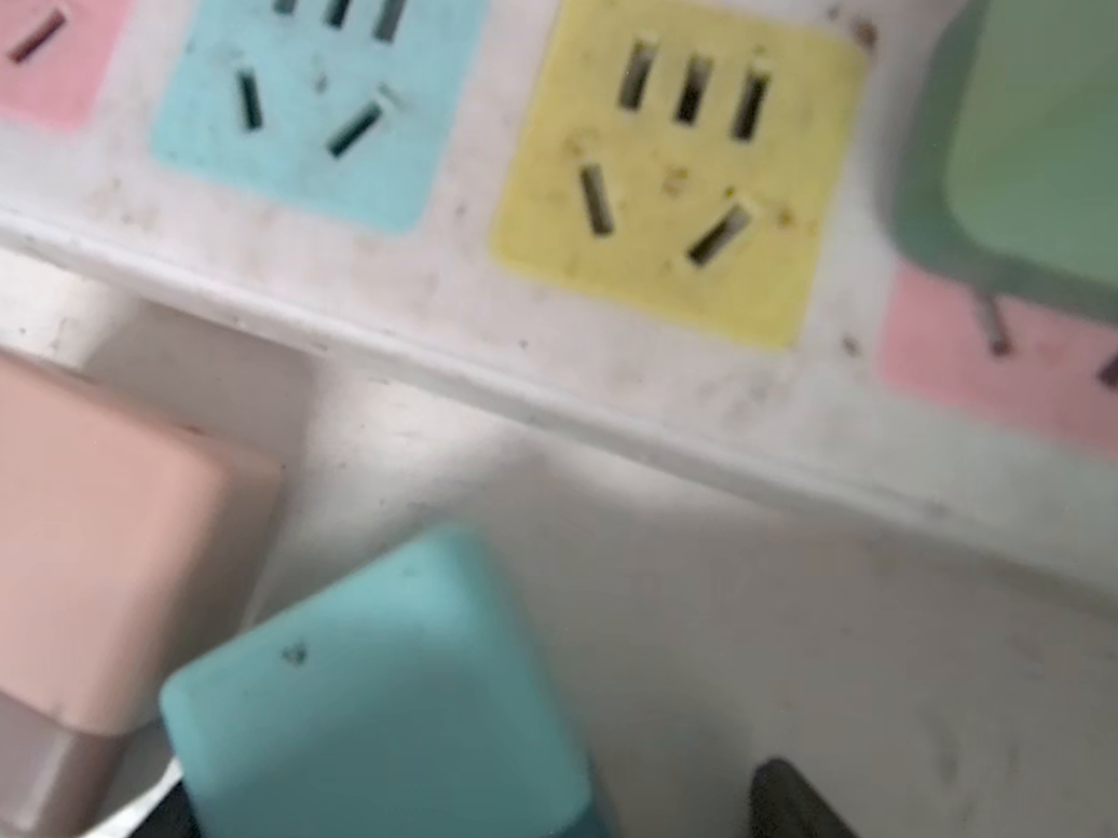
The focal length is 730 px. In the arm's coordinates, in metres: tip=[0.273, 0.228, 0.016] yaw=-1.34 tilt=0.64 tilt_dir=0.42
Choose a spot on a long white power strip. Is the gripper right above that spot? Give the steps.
Long white power strip: at (466, 285)
Spot straight below the gripper: (480, 798)
Offset right in the image ≈ 0.001 m
Offset up in the image ≈ 0.058 m
Image right, in the arm's axes = (cos(yaw), sin(yaw)) = (cos(-1.34), sin(-1.34)) = (0.229, -0.973)
Image up, in the arm's axes = (-sin(yaw), cos(yaw)) = (0.973, 0.229)
Move = offset right × image right + offset up × image up = 0.001 × (0.229, -0.973) + 0.058 × (0.973, 0.229) = (0.057, 0.012) m
Goal = tip + move = (0.273, 0.228) + (0.057, 0.012) = (0.330, 0.240) m
Length of the move = √(0.057² + 0.012²) = 0.058 m
Lined up (within 0.02 m)? 0.058 ≥ 0.02, so no
